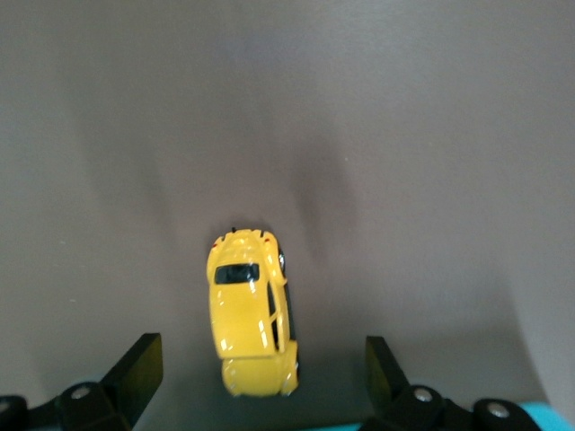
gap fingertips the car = 2.9 cm
